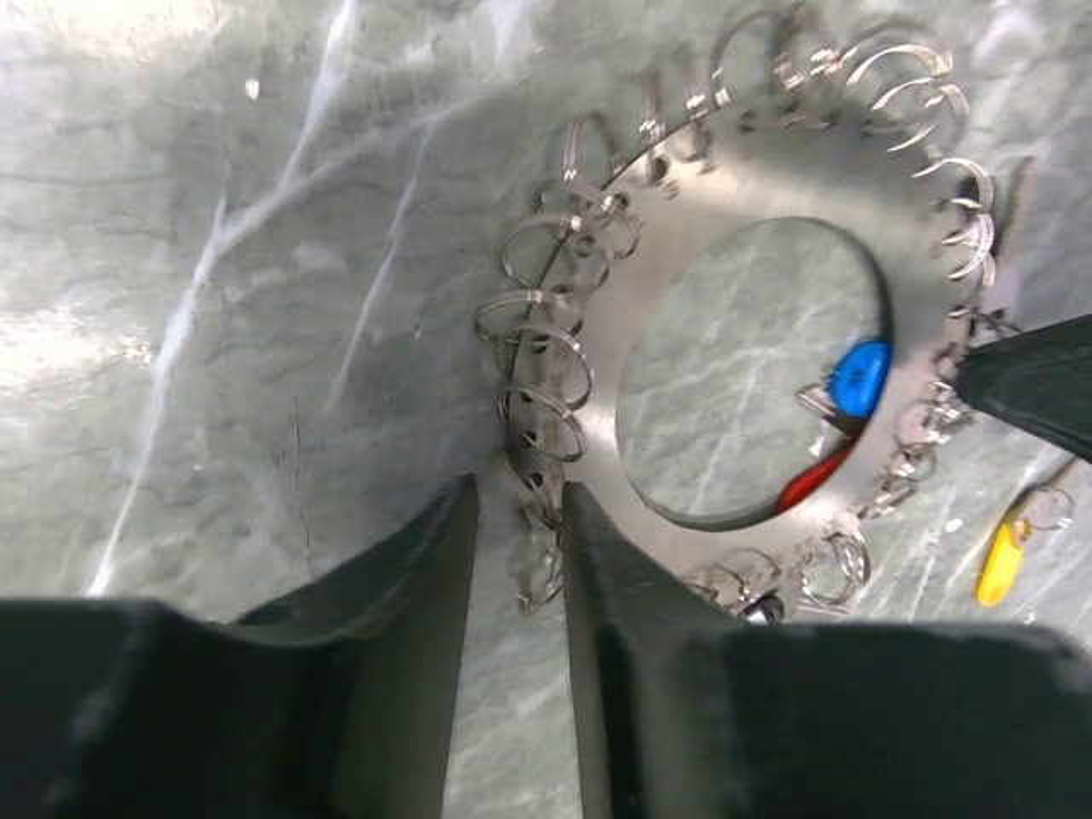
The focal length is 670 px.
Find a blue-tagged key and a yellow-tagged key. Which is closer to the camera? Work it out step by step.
Blue-tagged key: at (859, 376), depth ≈ 19.2 cm
Yellow-tagged key: at (1007, 553), depth ≈ 26.8 cm
Compare the depths: 19.2 < 26.8
Closer to the camera: blue-tagged key
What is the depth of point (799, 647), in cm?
3.3
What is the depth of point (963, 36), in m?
0.17
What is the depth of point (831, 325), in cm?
18.4
